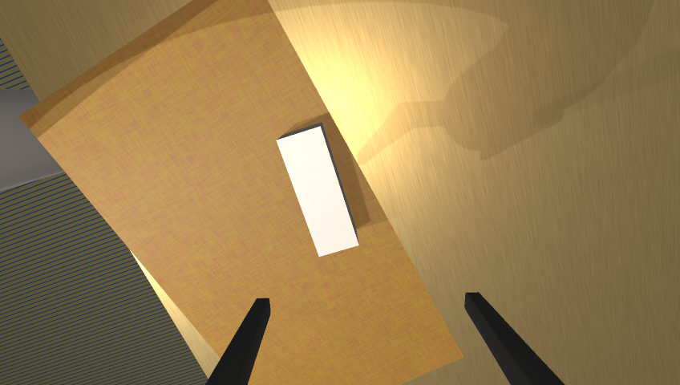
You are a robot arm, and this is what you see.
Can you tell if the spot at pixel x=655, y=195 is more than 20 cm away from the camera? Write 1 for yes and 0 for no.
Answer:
1
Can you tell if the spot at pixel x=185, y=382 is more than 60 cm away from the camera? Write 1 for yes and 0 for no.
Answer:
1
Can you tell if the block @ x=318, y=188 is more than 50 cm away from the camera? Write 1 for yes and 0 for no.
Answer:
0
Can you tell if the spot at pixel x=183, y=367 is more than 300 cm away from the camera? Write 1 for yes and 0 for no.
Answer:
0
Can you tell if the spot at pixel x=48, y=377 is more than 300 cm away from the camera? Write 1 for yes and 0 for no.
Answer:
0
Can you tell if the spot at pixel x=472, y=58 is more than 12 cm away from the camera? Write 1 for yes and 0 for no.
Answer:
1
